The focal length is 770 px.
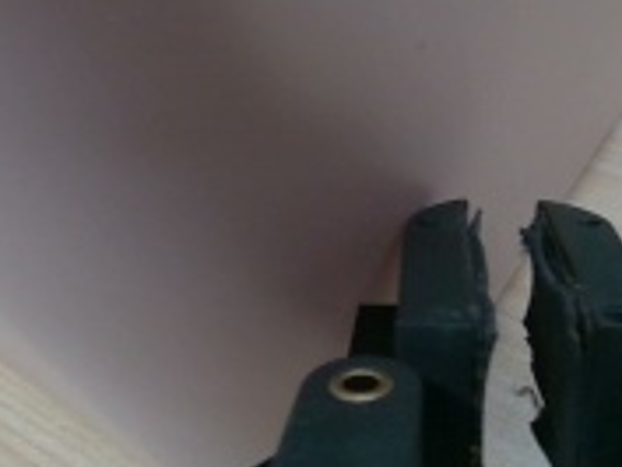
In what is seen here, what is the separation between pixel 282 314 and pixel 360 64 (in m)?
0.03

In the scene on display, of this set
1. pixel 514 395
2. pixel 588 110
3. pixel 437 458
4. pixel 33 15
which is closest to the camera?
pixel 33 15

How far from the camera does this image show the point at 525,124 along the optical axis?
0.13 metres

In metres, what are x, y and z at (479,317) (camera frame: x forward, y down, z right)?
(0.078, 0.009, 0.018)

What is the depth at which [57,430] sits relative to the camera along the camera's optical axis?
16.1cm

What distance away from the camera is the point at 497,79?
0.344 feet

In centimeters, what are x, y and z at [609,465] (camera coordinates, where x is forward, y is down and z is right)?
(7.5, 2.4, 3.1)

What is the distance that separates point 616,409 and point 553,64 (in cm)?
7.4

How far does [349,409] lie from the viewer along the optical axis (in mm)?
70

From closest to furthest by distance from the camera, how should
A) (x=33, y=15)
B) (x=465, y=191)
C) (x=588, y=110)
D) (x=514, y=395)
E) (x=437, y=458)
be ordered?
1. (x=33, y=15)
2. (x=437, y=458)
3. (x=465, y=191)
4. (x=514, y=395)
5. (x=588, y=110)

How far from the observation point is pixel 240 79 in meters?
0.07

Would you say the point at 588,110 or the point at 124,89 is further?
the point at 588,110

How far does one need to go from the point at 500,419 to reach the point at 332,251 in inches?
2.60

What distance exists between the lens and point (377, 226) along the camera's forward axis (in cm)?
9.5

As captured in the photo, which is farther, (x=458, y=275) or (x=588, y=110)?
(x=588, y=110)

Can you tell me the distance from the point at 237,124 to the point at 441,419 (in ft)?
0.12

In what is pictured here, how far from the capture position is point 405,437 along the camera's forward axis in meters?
0.07

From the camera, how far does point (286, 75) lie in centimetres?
7.1

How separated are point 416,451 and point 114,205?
0.03 m

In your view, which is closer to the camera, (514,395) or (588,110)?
(514,395)

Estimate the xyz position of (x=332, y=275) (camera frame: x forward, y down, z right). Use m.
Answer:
(0.094, 0.005, 0.003)

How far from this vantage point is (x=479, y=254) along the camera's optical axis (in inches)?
3.65

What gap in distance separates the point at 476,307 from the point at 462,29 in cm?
3.4
